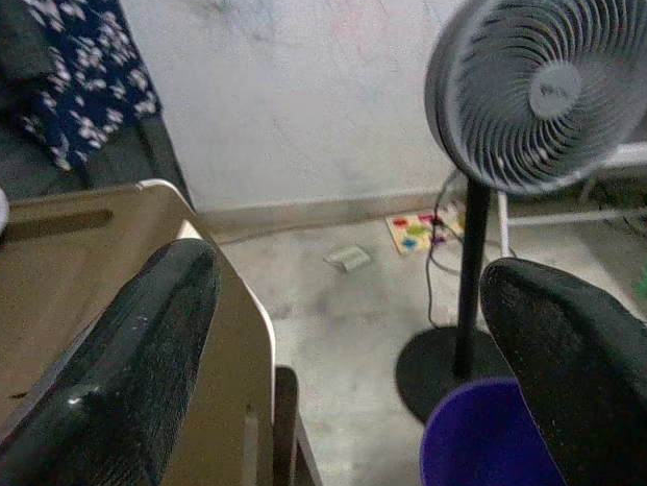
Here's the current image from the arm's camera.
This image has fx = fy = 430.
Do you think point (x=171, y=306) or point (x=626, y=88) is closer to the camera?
Point (x=171, y=306) is nearer the lens.
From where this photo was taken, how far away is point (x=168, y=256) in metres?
About 0.084 metres.
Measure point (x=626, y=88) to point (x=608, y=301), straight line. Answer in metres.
The distance is about 0.556 metres.
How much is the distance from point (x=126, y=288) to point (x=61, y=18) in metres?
~0.986 metres
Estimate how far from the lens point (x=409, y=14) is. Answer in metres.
1.125 metres from the camera.
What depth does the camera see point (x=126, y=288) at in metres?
Roughly 0.073 metres from the viewpoint.
